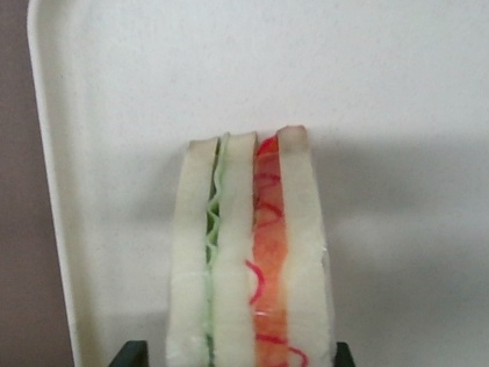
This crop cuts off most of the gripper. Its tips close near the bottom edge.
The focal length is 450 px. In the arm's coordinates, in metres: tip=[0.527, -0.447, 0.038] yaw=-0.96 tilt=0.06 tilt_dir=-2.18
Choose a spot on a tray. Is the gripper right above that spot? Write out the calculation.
Tray: at (480, 105)
Where the gripper would land: (239, 359)
Offset right in the picture: about 0.096 m
Offset up in the picture: about 0.090 m
Picture right, in the arm's axes = (cos(yaw), sin(yaw)) = (cos(-0.96), sin(-0.96)) = (0.574, -0.819)
Picture up, in the arm's axes = (-sin(yaw), cos(yaw)) = (0.819, 0.574)
Move = offset right * picture right + offset up * picture up = 0.096 * (0.574, -0.819) + 0.090 * (0.819, 0.574) = (0.129, -0.027) m
New position = tip + move = (0.527, -0.447) + (0.129, -0.027) = (0.656, -0.474) m
Distance to move = sqrt(0.129^2 + (-0.027)^2) = 0.132 m
Lined up (within 0.02 m)? 0.132 >= 0.02, so no
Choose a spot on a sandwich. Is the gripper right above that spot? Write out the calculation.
Sandwich: at (249, 312)
Where the gripper would land: (239, 359)
Offset right in the picture: about 0.004 m
Offset up in the picture: about 0.034 m
Picture right, in the arm's axes = (cos(yaw), sin(yaw)) = (cos(-0.96), sin(-0.96)) = (0.574, -0.819)
Picture up, in the arm's axes = (-sin(yaw), cos(yaw)) = (0.819, 0.574)
Move = offset right * picture right + offset up * picture up = 0.004 * (0.574, -0.819) + 0.034 * (0.819, 0.574) = (0.030, 0.016) m
New position = tip + move = (0.527, -0.447) + (0.030, 0.016) = (0.557, -0.431) m
Distance to move = sqrt(0.030^2 + 0.016^2) = 0.034 m
Lined up (within 0.02 m)? 0.034 >= 0.02, so no
